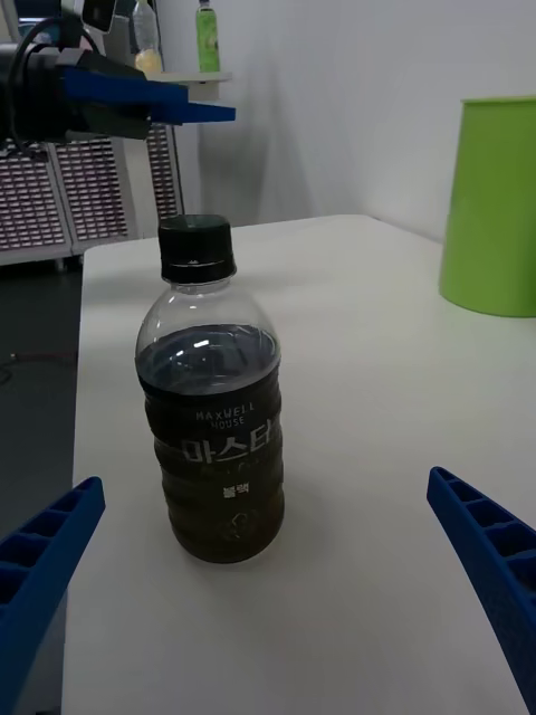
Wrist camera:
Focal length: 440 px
The range from the camera to point (506, 382) is 391 mm.
A string stretched from point (64, 411) to point (56, 288) would measure 1585 mm.
Point (64, 411) lies at roughly 1792 mm from the camera.
Seen from the camera, point (56, 288) lies at a depth of 3058 mm.
The range from the camera to point (50, 482) is 1456 mm.
The vector from point (506, 382) to point (50, 482) has a length of 1463 mm.
Between point (324, 528) and point (195, 438), the object deeper in the scene is point (324, 528).
The camera sees point (507, 527) at a depth of 109 mm.
